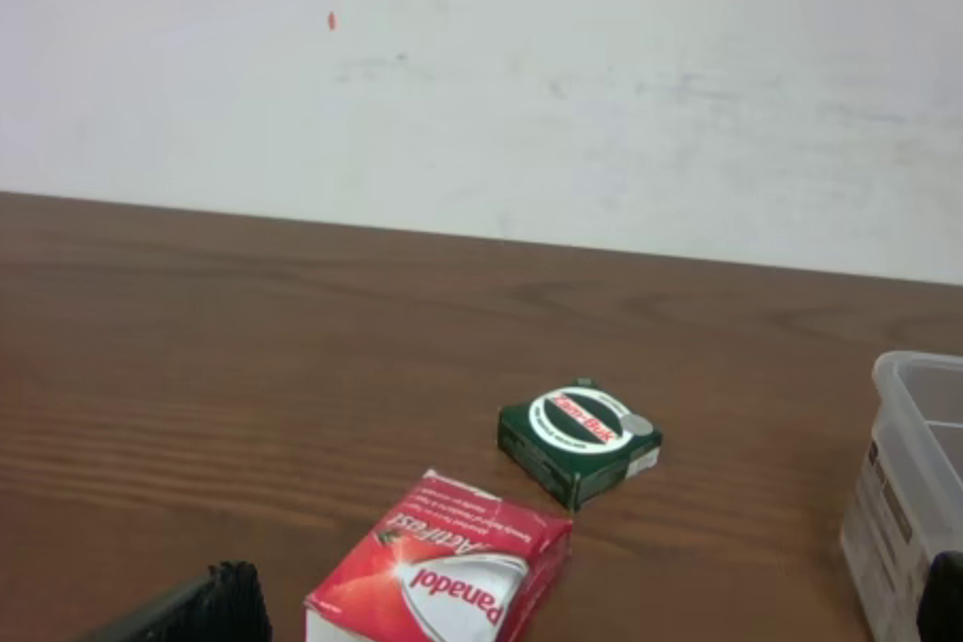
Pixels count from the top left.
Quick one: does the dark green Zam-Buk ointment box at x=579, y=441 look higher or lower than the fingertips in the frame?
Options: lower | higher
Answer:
higher
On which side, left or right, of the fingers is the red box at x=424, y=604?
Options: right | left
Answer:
left
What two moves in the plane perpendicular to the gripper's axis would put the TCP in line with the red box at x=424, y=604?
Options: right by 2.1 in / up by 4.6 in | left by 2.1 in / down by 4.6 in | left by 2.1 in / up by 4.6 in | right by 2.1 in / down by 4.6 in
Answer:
left by 2.1 in / down by 4.6 in
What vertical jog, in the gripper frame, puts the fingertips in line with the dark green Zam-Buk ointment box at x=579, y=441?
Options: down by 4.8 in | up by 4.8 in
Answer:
down by 4.8 in
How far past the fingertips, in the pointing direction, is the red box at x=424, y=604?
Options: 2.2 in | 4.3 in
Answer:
4.3 in
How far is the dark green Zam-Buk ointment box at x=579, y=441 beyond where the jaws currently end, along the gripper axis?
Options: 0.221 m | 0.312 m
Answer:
0.221 m
